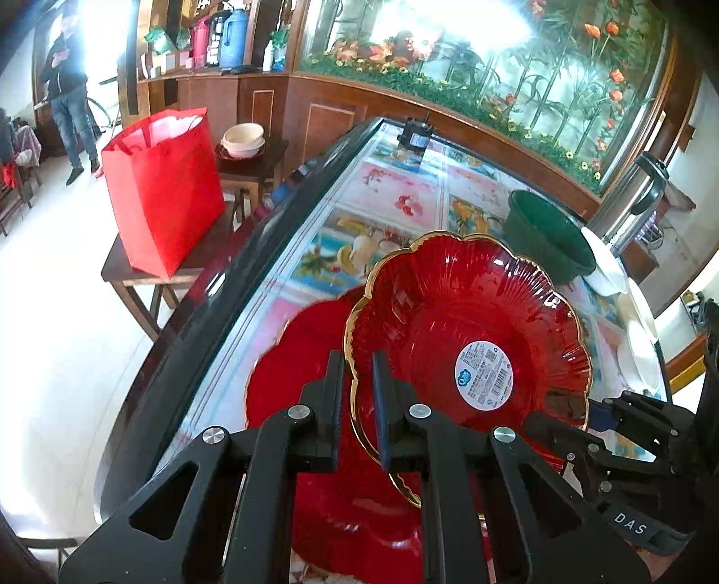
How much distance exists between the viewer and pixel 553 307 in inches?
6.16

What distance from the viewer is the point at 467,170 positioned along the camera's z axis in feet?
1.652

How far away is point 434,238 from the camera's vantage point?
0.157m

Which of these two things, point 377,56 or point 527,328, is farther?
point 377,56

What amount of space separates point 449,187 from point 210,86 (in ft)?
4.241

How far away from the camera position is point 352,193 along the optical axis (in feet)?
1.132

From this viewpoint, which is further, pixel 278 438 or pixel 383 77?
pixel 383 77

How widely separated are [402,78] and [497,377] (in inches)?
52.12

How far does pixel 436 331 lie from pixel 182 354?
176 mm

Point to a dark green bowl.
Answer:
[544,234]

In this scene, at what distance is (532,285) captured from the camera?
0.535 feet

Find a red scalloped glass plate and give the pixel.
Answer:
(450, 324)

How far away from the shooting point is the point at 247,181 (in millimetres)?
793

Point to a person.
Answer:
[72, 90]

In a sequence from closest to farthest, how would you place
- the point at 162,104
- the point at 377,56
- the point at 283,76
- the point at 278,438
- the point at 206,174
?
the point at 278,438, the point at 206,174, the point at 377,56, the point at 283,76, the point at 162,104

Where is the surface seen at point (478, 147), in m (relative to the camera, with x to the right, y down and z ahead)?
(0.571, -0.680, 1.069)

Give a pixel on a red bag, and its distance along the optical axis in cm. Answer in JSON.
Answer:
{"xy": [162, 189], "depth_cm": 36.7}

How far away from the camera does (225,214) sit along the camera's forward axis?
2.101 feet

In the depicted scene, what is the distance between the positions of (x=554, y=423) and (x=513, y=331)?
2.83 inches

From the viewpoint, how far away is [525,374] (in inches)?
5.99

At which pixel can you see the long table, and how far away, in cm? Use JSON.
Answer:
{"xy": [387, 193], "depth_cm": 36.3}

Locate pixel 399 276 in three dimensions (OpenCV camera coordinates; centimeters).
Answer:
(2.3, -0.9, 14.7)
